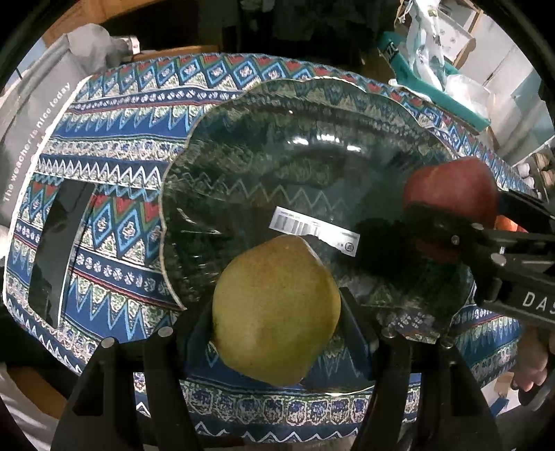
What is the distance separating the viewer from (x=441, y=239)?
0.077 m

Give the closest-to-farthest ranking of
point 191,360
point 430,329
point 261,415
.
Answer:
point 191,360 → point 261,415 → point 430,329

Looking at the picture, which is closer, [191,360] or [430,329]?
[191,360]

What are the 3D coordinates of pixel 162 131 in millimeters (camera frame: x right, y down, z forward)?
(-121, -109, 185)

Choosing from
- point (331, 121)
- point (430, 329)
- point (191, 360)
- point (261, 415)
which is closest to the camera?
point (191, 360)

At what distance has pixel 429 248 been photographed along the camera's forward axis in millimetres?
87

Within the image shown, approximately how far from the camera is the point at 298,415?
0.115m

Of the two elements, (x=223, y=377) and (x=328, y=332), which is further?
(x=223, y=377)

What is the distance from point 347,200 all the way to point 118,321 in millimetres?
227

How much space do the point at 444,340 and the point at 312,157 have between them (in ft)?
0.582

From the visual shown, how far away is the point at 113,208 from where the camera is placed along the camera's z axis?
0.162m

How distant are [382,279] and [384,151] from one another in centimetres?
12.9

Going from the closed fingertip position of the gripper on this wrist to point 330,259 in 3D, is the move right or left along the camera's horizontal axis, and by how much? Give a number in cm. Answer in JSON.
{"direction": "right", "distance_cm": 4.4}

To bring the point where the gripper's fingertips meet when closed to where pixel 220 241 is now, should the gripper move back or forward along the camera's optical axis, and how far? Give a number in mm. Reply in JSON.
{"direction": "forward", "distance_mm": 34}

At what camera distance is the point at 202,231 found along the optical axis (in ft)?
0.538

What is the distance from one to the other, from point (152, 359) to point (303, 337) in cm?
5.9

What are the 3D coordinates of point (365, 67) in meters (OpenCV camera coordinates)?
(0.258, -0.481, 0.434)

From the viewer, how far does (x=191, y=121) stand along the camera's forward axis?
0.191 meters

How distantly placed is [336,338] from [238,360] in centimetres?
9.8

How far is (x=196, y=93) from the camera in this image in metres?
0.194

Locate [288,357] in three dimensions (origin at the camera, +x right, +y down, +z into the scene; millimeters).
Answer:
(5, 51, 77)

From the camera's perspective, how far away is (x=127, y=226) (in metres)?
0.161

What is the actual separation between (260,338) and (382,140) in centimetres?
21.5

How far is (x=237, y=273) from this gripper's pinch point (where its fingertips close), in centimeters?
4.5

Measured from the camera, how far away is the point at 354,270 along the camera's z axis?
0.164 meters

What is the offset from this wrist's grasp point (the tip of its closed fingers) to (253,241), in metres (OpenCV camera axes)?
(-0.017, -0.028, 0.036)
